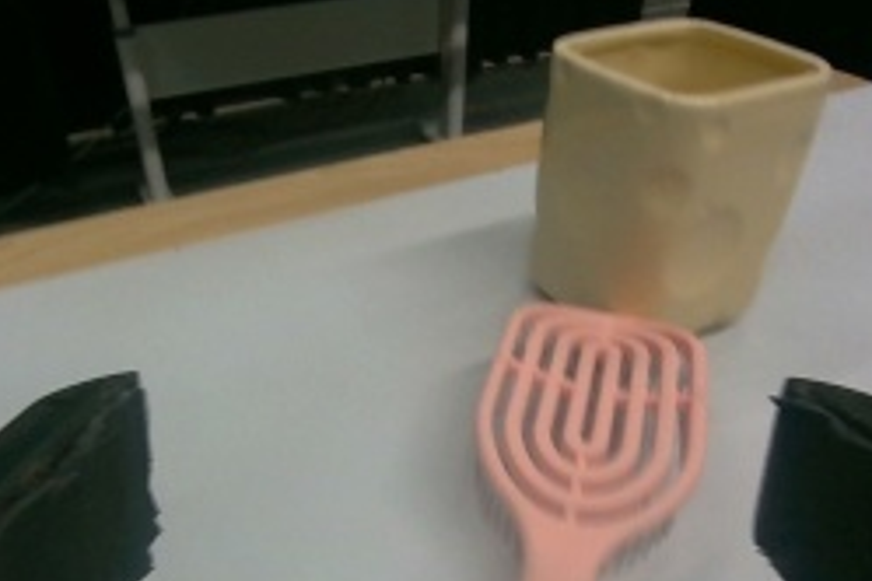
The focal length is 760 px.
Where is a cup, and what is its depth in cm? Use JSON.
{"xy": [688, 99], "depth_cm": 25.4}
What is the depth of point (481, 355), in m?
0.331
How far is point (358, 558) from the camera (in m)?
0.250
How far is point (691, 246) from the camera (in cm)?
29.0
